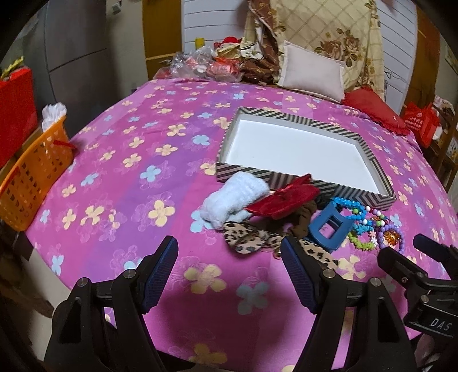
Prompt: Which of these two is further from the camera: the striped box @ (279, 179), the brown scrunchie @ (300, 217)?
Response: The striped box.

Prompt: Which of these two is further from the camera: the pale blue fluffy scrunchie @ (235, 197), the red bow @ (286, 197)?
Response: The pale blue fluffy scrunchie.

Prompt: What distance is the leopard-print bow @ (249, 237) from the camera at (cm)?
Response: Approximately 17.7 centimetres.

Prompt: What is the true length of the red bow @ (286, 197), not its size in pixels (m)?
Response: Approximately 0.058 metres.

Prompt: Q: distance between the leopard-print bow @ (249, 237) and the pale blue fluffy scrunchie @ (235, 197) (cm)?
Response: Approximately 5.1 centimetres.

